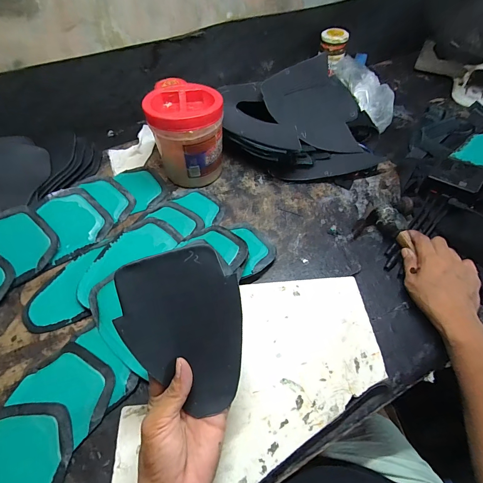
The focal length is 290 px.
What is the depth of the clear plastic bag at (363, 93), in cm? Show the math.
Endpoints: (340, 59), (391, 122)
Real span ~ 17.4 cm
Apparent span = sqrt((391 - 340)**2 + (122 - 59)**2) = 81 px
Depth = focal length * real span / apparent span = 290 * 17.4 / 81 = 62.3 cm
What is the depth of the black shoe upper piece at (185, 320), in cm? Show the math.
Endpoints: (197, 243), (197, 418)
Real span ~ 15.6 cm
Apparent span = 418 - 243 = 175 px
Depth = focal length * real span / apparent span = 290 * 15.6 / 175 = 25.9 cm
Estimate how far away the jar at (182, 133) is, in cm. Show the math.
Endpoints: (182, 79), (182, 187)
Real span ~ 18.5 cm
Apparent span = 187 - 79 = 108 px
Depth = focal length * real span / apparent span = 290 * 18.5 / 108 = 49.7 cm
